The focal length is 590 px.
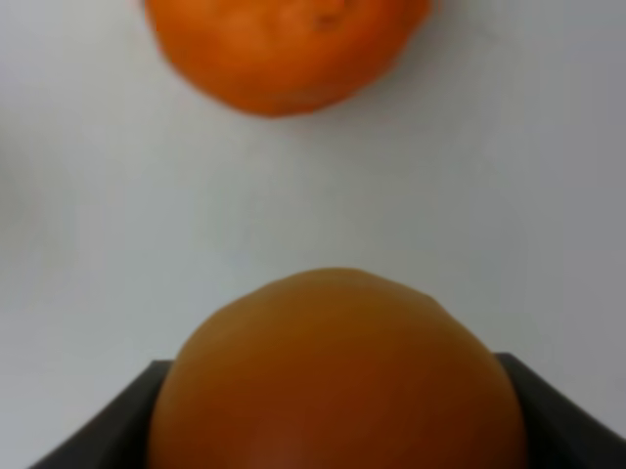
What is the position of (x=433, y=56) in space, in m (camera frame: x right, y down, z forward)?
(0.038, -0.057, 0.185)

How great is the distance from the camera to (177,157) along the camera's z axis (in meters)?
0.20

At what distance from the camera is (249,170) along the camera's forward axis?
0.641 ft

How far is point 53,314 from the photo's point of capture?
21.0 cm

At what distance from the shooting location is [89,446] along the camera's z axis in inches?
3.83

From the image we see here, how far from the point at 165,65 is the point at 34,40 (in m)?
0.04

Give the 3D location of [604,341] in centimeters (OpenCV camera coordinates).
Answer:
(10.3, 3.6, 20.9)

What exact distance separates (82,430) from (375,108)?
12.9 centimetres

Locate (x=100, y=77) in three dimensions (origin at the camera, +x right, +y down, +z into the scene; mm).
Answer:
(-68, -52, 192)

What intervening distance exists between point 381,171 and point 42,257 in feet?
0.39

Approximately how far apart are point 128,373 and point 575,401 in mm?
158

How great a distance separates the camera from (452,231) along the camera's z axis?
0.20 metres

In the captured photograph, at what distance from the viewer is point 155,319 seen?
20.9 centimetres

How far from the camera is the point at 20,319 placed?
21.0cm

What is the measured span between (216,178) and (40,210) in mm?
61

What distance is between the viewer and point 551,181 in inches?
7.66

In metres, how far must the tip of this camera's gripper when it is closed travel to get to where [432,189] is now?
0.10

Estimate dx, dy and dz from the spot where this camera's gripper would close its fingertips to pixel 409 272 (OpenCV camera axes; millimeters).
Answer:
(29, -19, 83)

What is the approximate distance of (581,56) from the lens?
0.605 feet

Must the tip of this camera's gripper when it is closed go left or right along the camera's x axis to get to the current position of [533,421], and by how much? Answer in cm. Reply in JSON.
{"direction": "right", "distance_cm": 3.4}

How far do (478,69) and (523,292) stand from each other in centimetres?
7.7

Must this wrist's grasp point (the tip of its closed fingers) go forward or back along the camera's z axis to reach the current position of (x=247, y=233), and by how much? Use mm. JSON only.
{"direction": "forward", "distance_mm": 80}
